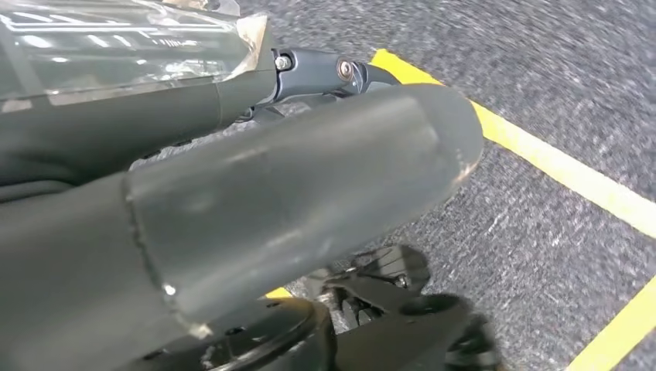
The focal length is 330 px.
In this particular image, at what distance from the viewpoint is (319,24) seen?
0.501 meters

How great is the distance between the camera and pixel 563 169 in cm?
41.4

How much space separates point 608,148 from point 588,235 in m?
0.109

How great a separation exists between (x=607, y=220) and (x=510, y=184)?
4.55 inches

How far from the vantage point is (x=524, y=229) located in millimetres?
429

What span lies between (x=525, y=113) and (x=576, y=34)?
0.355 feet

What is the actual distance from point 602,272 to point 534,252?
77 millimetres

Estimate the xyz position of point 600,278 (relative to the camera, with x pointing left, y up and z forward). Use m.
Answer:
(-0.335, -0.118, 0.406)

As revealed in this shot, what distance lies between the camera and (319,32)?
50.1cm

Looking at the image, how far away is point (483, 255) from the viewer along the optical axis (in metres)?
0.444

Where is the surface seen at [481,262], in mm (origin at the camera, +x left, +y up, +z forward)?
(-205, -107, 445)

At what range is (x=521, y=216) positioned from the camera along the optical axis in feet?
1.409

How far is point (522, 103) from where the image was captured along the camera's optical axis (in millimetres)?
425

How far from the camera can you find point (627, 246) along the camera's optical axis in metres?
0.397

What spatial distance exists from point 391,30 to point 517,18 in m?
0.161

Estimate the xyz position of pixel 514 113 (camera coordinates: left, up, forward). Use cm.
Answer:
(-24.0, 9.0, 42.8)

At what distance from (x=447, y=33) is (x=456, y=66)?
0.046 m

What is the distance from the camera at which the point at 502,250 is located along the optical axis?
43.7 centimetres
